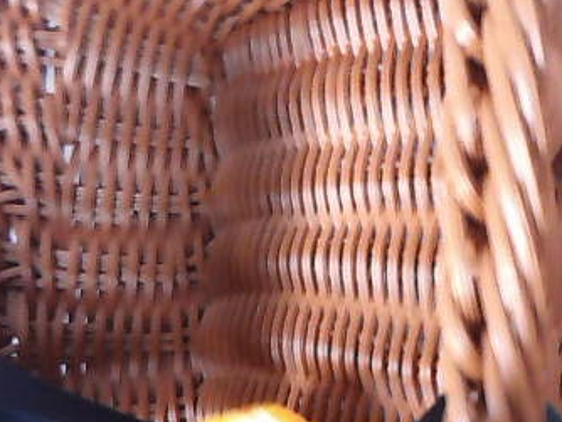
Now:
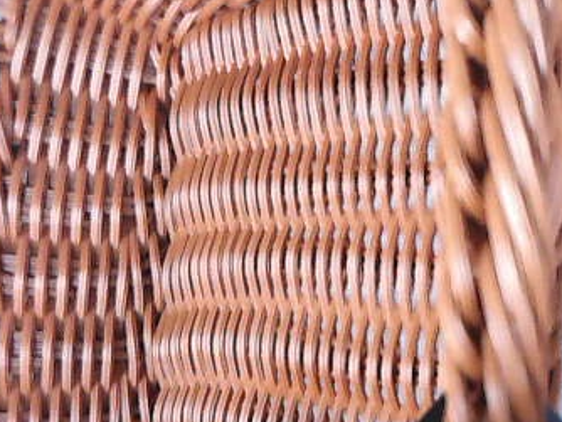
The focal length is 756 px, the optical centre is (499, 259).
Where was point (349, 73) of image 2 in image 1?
moved
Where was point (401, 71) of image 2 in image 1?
moved
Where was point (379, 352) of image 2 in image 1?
moved
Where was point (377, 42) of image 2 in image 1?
moved
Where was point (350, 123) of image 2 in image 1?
moved
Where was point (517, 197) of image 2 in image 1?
moved
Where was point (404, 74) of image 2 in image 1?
moved
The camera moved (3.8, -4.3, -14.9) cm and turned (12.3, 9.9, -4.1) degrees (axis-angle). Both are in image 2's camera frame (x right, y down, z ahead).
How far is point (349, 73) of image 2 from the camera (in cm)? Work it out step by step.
Same point in image 1: it moved, so can't triangulate
Depth ≈ 20.3 cm
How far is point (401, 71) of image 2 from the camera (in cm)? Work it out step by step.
Same point in image 1: it moved, so can't triangulate
Depth ≈ 19.5 cm
